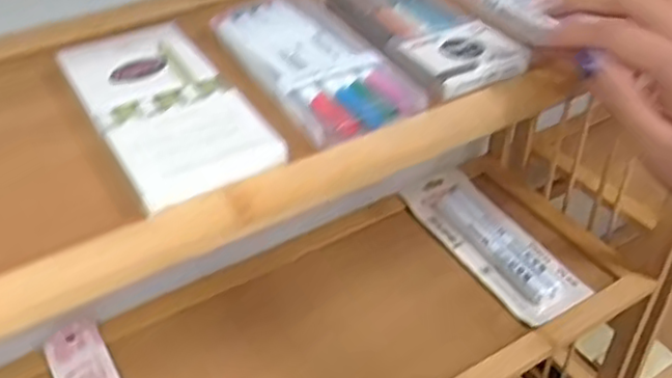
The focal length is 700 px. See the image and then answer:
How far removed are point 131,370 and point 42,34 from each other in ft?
0.868

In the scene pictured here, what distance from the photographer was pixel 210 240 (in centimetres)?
29.3

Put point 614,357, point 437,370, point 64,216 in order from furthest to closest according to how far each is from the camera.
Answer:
point 614,357, point 437,370, point 64,216

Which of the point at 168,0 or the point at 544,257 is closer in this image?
the point at 168,0

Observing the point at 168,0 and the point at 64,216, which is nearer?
the point at 64,216

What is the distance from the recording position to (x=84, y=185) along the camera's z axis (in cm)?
32.9

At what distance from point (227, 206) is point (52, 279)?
7.6 centimetres

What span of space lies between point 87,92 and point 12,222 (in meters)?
0.083

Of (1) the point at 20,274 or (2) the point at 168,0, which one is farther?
(2) the point at 168,0

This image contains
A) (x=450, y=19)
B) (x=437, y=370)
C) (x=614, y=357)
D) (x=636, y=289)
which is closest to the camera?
(x=450, y=19)

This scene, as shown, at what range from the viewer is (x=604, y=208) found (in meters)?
0.730

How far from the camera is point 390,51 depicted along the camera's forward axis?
0.398m

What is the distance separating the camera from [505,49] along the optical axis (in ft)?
1.279

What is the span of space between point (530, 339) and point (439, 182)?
0.674ft

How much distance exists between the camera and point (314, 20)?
1.394 feet

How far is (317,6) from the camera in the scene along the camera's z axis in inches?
17.34

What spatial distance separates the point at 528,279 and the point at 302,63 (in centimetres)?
34.3

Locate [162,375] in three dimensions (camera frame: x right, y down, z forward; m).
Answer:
(-0.137, 0.146, 0.553)

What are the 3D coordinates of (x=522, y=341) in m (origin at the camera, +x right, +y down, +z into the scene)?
(0.155, 0.126, 0.584)

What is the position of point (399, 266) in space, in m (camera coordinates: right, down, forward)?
(0.059, 0.072, 0.652)

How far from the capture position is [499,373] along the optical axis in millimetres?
566

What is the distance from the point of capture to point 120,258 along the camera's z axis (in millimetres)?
285

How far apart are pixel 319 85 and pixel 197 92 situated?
0.211 ft
